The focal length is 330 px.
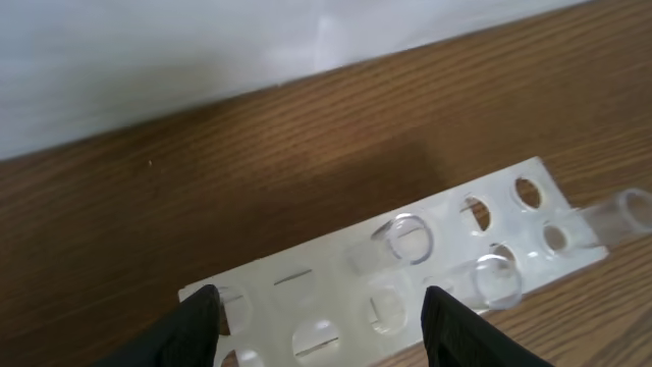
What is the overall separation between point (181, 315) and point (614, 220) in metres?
0.155

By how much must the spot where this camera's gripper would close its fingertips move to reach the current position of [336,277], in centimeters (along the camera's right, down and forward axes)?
(0.7, 0.3, 4.1)

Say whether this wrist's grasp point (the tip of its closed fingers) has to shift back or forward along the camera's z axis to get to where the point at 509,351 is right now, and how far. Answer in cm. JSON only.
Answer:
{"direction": "back", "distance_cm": 3.3}

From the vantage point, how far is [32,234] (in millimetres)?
224

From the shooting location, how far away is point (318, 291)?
0.444ft

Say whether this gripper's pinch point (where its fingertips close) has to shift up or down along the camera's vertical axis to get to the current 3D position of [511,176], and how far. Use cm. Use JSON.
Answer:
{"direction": "up", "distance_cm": 3.9}

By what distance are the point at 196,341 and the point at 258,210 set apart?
0.522 ft

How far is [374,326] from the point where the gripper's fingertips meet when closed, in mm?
48

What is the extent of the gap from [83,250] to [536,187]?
0.910ft

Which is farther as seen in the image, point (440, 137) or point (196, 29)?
point (440, 137)

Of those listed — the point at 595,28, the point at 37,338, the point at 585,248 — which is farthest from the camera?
the point at 595,28

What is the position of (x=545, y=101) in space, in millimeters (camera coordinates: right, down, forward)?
(201, -74, 292)

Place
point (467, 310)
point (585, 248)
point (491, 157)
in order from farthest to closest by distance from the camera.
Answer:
point (491, 157) > point (585, 248) > point (467, 310)

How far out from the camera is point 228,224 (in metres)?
0.234

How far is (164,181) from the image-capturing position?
0.243 meters

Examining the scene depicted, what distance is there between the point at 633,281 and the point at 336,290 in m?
0.244

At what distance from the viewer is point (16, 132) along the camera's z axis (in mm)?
227

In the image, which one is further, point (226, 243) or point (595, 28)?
point (595, 28)

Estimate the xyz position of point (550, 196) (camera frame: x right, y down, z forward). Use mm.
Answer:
(112, 6, 158)

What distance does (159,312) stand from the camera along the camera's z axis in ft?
0.693

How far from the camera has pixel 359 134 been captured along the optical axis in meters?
0.267

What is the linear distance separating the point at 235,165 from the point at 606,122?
32.1 centimetres

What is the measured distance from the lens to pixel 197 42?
0.214 meters

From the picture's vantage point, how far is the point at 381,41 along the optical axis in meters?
0.281

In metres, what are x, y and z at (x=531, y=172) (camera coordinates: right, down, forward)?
(0.103, -0.006, 0.160)

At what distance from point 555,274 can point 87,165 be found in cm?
29.9

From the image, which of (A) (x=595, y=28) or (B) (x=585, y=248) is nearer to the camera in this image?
(B) (x=585, y=248)
